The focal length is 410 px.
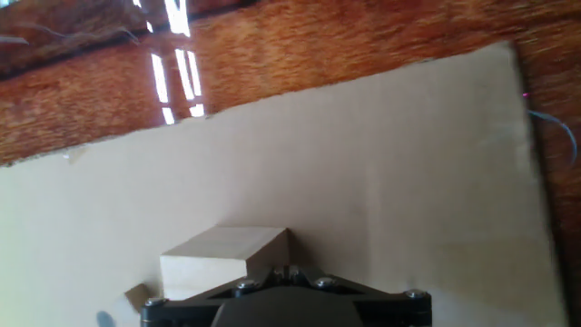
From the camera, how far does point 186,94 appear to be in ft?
0.99

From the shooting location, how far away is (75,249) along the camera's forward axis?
1.181 ft

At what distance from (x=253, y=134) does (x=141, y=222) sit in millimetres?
125

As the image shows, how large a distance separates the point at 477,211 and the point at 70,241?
0.33 metres

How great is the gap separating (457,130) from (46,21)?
336 millimetres

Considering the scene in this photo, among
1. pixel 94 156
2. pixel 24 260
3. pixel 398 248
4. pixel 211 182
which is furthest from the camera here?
pixel 24 260

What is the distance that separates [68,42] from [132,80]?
0.07 metres

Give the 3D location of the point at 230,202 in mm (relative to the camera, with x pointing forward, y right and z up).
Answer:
(293, -45, -30)

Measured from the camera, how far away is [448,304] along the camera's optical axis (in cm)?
24.5

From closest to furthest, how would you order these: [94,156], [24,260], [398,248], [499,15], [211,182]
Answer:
[499,15] < [398,248] < [211,182] < [94,156] < [24,260]

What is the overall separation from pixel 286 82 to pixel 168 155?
110 millimetres

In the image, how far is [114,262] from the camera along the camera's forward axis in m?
0.34

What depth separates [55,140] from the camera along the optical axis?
36.0 centimetres

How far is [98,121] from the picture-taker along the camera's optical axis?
0.34 meters

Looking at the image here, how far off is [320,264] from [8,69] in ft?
1.08

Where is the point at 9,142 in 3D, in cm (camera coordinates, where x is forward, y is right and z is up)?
(38.4, -26.5, 1.6)

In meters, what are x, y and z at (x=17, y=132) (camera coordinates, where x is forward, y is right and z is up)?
(0.378, -0.253, 0.025)

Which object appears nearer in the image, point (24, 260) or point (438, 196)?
point (438, 196)

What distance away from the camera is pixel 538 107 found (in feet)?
0.71

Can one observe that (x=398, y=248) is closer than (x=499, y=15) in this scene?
No

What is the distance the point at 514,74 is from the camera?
218 mm

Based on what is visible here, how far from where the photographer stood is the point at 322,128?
0.26 meters

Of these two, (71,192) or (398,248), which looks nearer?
(398,248)
